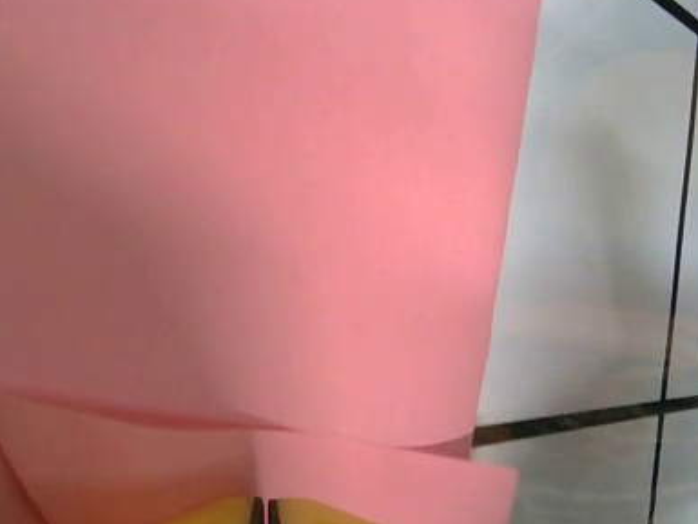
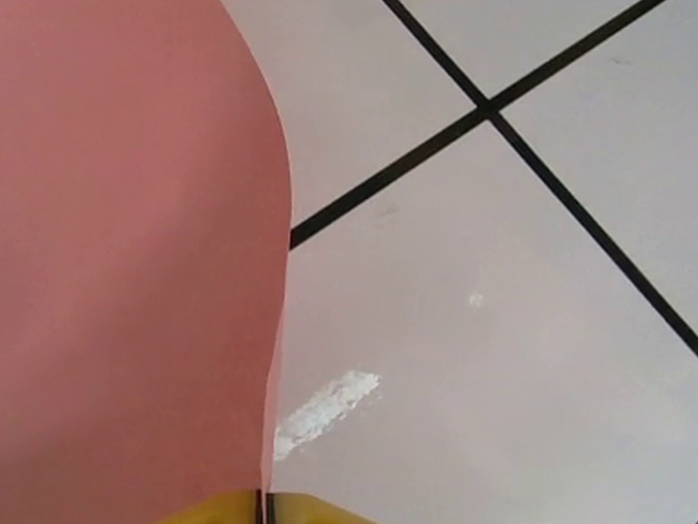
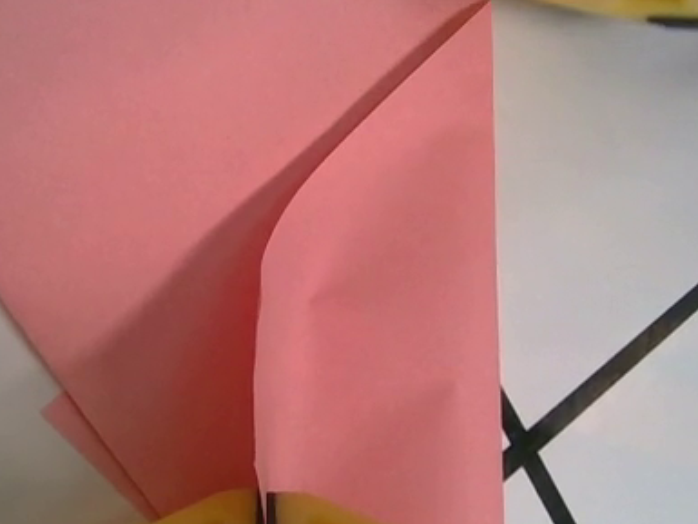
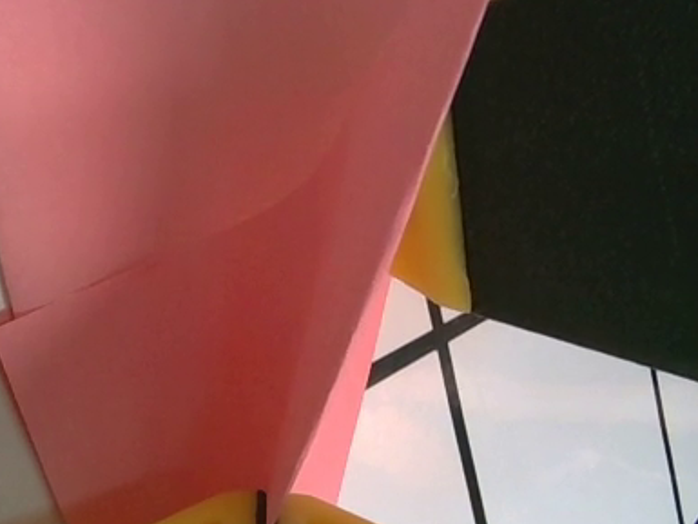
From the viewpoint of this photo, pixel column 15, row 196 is 8.3 centimeters away.
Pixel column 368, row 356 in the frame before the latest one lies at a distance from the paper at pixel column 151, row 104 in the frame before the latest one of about 4.9 centimeters.
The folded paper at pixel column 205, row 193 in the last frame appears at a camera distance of 9.9 centimeters.
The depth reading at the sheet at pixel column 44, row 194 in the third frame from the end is 14.7 centimeters.
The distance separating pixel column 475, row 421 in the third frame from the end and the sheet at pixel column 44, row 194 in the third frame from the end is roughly 10.3 centimeters.
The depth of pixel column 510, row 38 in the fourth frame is 8.1 centimeters.
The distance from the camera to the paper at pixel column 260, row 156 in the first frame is 9.4 centimeters.
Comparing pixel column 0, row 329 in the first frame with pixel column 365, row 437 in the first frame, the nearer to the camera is pixel column 0, row 329 in the first frame.
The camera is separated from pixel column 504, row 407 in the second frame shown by 15.7 centimeters.
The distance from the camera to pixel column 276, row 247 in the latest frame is 10.5 centimeters.
